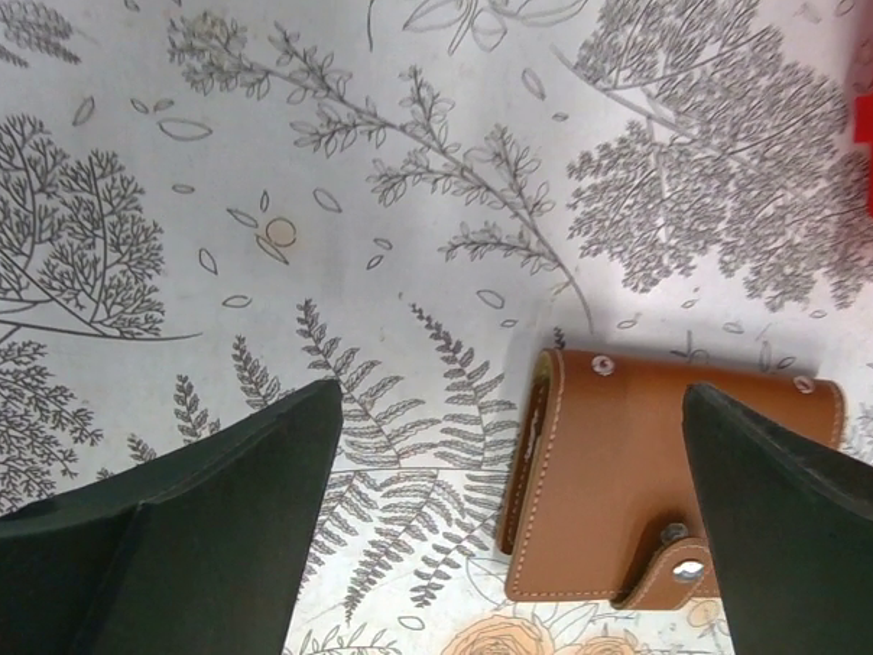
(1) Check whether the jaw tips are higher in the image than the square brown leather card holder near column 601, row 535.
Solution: yes
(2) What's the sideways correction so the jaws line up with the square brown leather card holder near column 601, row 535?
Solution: 2.7 centimeters to the right
